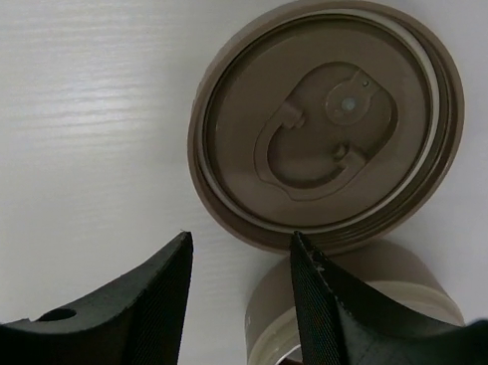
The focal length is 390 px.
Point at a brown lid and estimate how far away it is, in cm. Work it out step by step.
Pixel: (326, 125)
Edge pixels: (191, 126), (461, 126)
Apparent size = 461 - 191 = 270 px
Real size: about 11.7 cm
Depth = focal length * real size / apparent size = 390 * 11.7 / 270 = 16.9 cm
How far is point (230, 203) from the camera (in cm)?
18.4
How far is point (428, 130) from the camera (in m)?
0.176
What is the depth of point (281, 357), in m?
0.177
